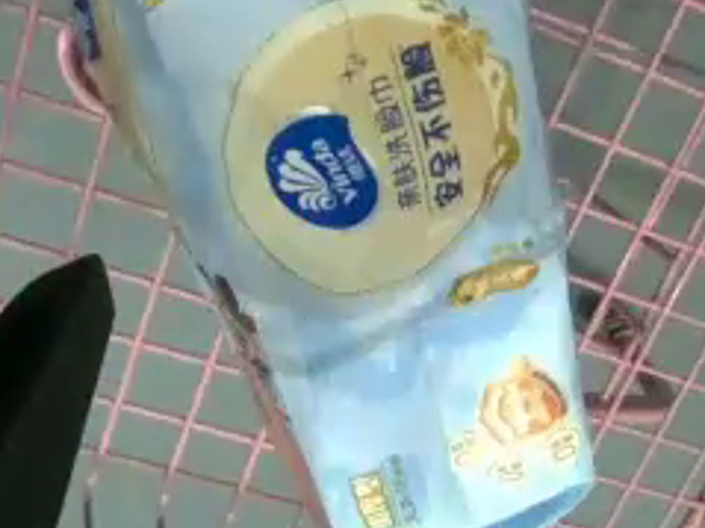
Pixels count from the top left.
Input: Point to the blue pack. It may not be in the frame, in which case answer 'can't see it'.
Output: (343,178)
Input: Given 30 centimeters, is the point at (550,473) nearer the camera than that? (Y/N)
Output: Y
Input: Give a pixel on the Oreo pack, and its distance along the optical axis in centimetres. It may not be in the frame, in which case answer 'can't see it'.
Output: can't see it
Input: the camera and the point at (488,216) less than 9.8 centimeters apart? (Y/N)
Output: N
